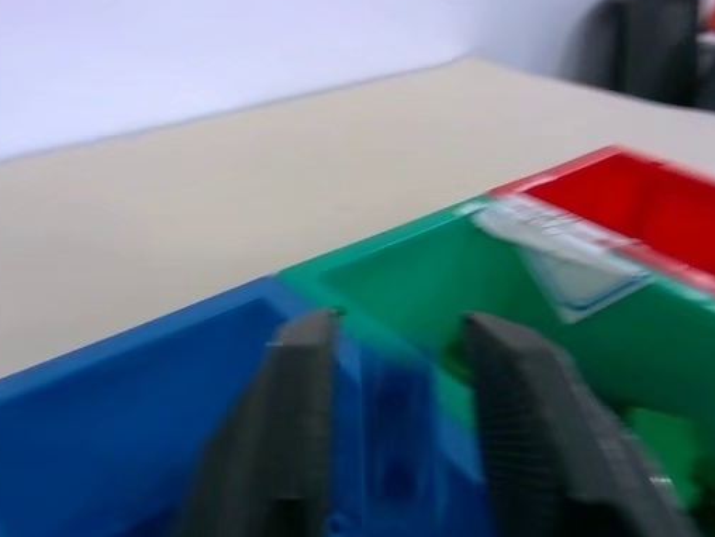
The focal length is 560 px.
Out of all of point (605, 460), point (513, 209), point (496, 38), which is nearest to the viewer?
point (605, 460)

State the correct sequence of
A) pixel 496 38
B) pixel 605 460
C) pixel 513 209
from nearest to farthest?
pixel 605 460
pixel 513 209
pixel 496 38

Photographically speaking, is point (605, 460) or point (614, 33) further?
point (614, 33)

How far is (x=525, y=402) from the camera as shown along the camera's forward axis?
6.8 centimetres

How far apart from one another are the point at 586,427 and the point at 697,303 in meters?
0.17

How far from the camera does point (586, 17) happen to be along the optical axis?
0.87 metres

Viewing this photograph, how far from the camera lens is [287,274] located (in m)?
0.20

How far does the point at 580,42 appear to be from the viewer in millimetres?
885

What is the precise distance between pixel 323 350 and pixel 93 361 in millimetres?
112

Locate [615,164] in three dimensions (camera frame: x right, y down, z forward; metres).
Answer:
(0.149, -0.060, 0.321)

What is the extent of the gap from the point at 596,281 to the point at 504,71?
682 mm

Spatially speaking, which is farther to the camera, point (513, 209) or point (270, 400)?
point (513, 209)

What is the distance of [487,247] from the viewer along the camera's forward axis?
10.00 inches

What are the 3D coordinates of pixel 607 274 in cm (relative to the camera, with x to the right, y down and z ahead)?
(10.2, 0.2, 22.5)

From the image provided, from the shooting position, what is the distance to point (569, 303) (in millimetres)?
238

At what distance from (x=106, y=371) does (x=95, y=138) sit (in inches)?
16.65

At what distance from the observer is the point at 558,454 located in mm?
60

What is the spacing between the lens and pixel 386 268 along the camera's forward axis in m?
0.23

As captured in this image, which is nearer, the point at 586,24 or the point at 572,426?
the point at 572,426

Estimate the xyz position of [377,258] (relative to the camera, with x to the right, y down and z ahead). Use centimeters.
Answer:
(0.8, -0.4, 22.0)

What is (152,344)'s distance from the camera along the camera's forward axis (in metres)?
0.17

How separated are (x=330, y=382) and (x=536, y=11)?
2.952 feet
